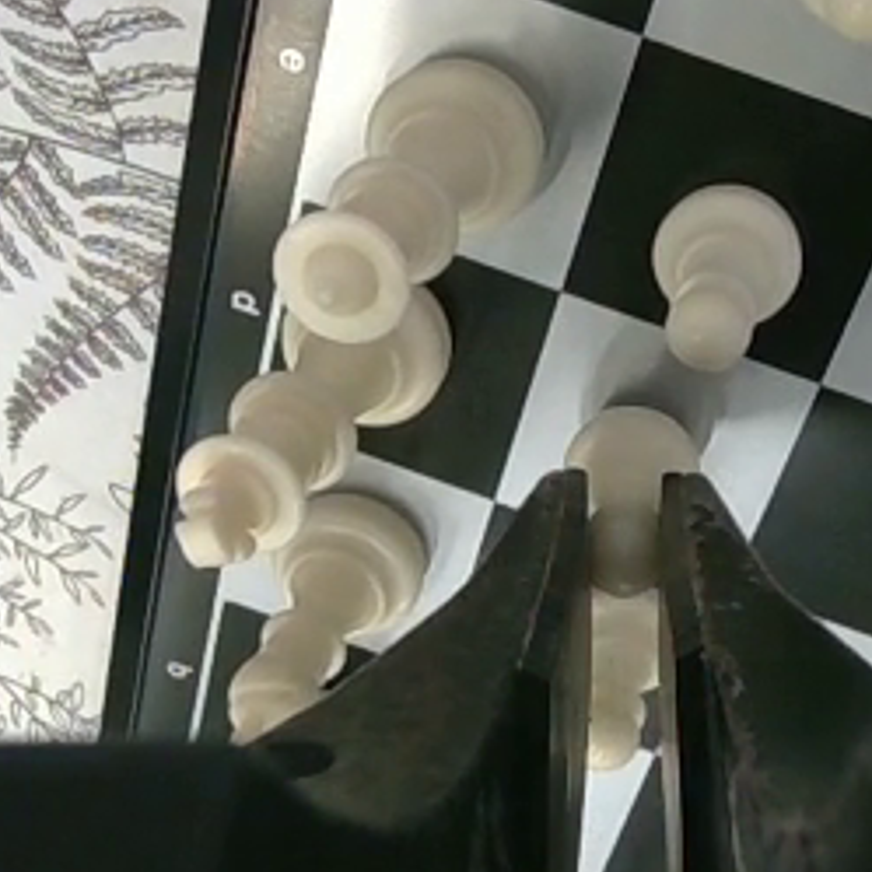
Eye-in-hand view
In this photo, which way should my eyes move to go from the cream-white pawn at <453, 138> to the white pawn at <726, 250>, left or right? right
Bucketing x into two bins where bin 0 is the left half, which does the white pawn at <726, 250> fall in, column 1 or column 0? column 1
